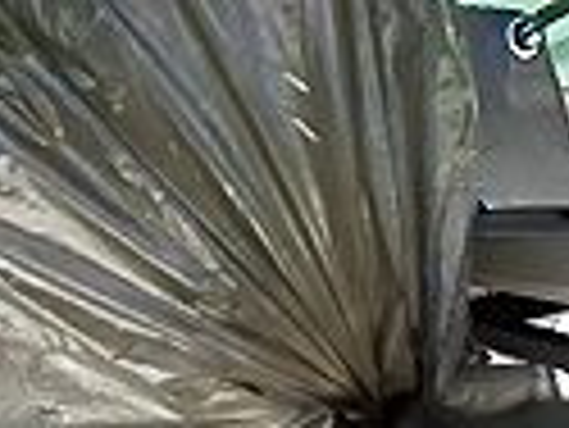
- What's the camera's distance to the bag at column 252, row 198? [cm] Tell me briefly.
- Looks like 13.6cm.
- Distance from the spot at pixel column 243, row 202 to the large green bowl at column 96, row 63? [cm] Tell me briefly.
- I can't answer that: there isn't a large green bowl in the photo.
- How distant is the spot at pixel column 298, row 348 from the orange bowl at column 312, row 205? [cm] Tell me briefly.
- This photo doesn't show any orange bowl.
